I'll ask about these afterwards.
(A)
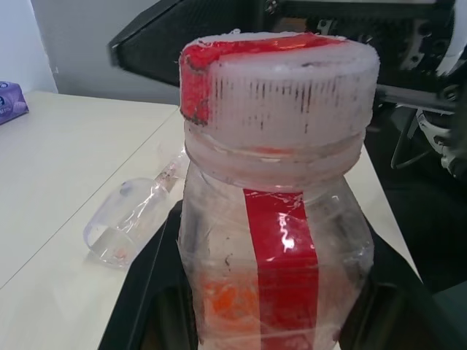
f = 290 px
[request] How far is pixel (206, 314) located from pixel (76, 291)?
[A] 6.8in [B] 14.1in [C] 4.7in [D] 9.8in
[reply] D
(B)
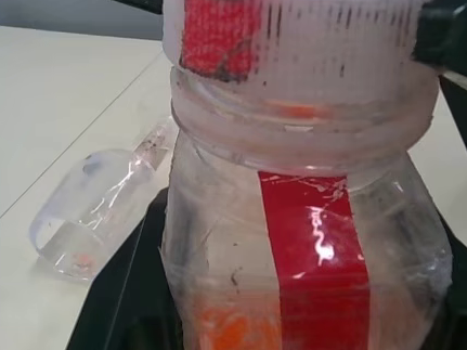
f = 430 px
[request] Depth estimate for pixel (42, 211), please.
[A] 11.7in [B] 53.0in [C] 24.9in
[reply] A
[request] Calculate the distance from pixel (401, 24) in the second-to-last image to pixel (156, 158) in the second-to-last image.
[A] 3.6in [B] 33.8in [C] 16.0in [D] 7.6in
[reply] C
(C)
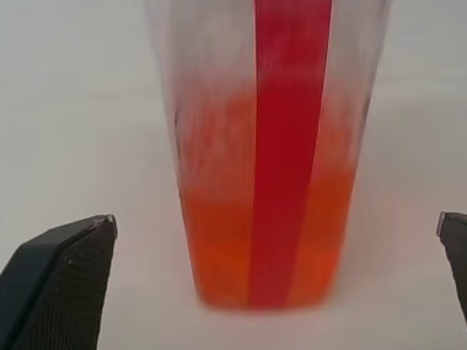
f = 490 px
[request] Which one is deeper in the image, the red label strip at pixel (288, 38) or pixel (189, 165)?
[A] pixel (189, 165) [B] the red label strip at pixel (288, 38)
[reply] A
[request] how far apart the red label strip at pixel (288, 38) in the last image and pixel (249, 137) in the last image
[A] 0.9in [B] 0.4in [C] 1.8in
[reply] A
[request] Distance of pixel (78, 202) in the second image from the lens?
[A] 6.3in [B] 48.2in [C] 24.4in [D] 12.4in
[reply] D
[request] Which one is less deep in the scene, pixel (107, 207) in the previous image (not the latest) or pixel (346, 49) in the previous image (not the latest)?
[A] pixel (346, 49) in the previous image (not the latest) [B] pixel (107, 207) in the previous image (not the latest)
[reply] A
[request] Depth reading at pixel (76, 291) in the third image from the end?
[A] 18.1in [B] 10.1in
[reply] B
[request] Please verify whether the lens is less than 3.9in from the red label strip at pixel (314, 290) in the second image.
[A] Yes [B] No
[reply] A
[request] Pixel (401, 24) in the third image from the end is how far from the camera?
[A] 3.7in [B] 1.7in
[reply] A
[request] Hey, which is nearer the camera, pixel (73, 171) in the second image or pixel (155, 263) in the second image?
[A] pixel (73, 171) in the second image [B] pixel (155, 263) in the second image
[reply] B
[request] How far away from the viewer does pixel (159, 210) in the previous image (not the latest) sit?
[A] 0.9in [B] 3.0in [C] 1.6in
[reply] B
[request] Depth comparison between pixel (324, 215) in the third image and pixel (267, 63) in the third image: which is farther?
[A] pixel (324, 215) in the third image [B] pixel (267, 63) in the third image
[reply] A
